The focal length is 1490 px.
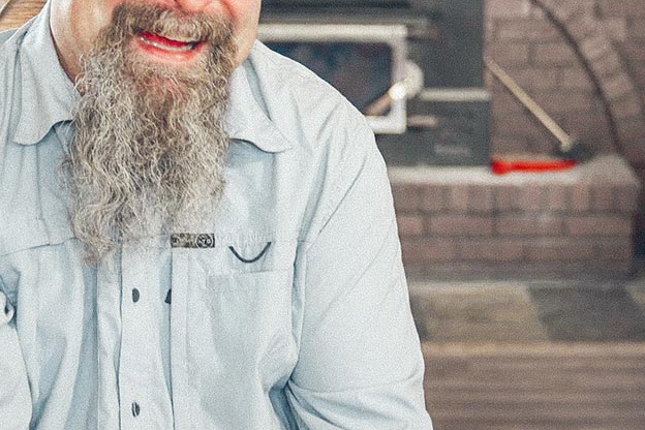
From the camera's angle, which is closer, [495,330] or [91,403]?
[91,403]

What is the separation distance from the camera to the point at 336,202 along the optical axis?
5.41 feet

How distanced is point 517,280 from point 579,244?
0.25m

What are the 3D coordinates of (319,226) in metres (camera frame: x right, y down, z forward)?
(0.00, 0.01, 1.63)

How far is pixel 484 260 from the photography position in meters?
5.02

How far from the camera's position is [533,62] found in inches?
208

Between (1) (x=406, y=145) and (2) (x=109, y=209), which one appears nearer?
(2) (x=109, y=209)

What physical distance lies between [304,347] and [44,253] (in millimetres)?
299

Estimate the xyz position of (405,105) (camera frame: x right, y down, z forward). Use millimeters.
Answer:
(283, -371, 5058)

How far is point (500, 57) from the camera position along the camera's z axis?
5.27 meters

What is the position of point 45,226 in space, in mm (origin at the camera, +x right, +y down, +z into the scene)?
(-297, 13, 1600)

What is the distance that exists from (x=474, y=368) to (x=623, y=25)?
5.55ft

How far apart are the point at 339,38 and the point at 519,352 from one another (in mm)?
1331

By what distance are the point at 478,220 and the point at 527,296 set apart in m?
0.36

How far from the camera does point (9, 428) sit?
1.53 meters

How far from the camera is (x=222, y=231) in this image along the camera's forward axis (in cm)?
164

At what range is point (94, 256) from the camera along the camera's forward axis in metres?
1.58

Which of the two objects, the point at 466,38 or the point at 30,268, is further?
the point at 466,38

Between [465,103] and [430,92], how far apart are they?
0.13 metres

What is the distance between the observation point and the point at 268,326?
1.60 m

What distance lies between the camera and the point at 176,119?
162 centimetres
